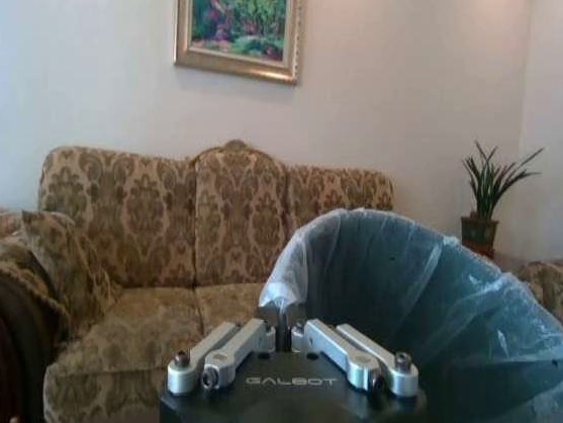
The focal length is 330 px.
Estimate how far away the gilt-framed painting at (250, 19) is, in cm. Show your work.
Real span: about 79.4 cm
Opposite edges: (177, 17), (300, 22)
Span in pixels = sqrt((300 - 177)^2 + (22 - 17)^2) = 123 px
Distance from the camera = focal length * real span / span in pixels = 330 * 79.4 / 123 = 213.0 cm
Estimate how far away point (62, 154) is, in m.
1.57
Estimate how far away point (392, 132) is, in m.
2.51
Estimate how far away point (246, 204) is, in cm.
184.4
